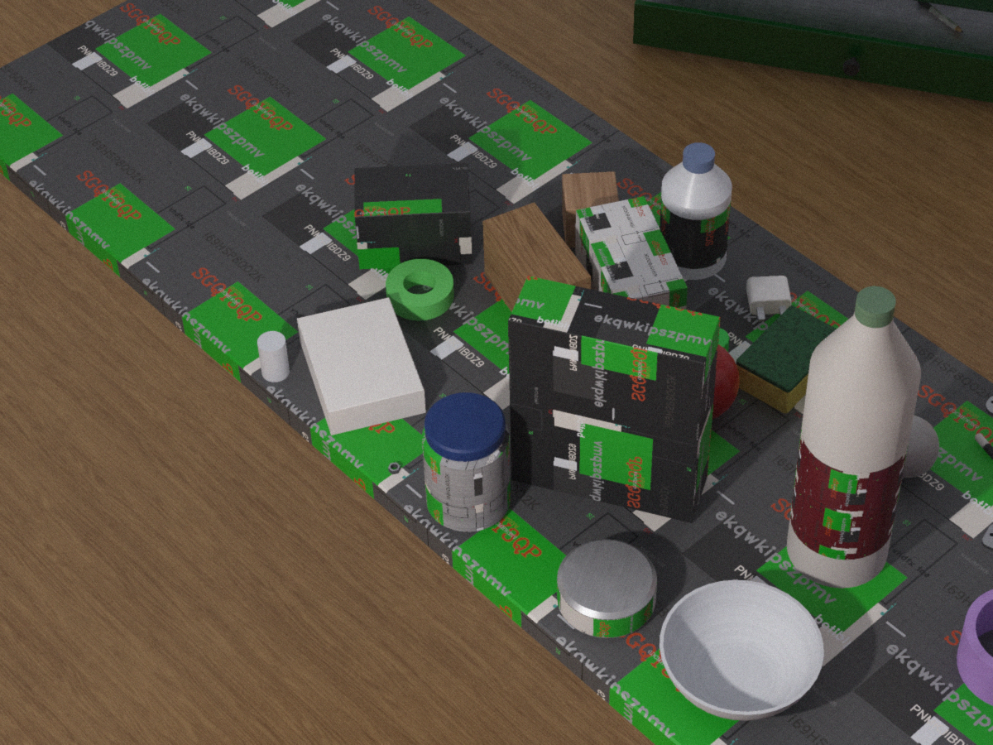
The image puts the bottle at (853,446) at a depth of 1.72 m.
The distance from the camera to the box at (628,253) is 2.03 m.
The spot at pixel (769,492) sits 1.93 m from the camera.
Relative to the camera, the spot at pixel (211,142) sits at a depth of 2.26 m.
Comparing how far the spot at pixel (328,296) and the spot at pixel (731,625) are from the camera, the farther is the spot at pixel (328,296).
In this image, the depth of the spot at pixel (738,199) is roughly 3.35 m.
